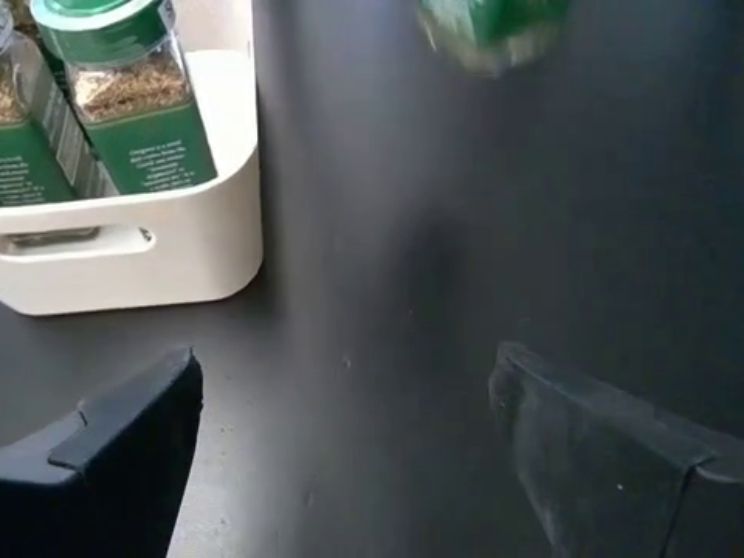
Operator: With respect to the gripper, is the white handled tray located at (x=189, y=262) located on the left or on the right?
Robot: left
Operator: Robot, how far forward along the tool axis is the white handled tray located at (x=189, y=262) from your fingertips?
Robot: 89 millimetres
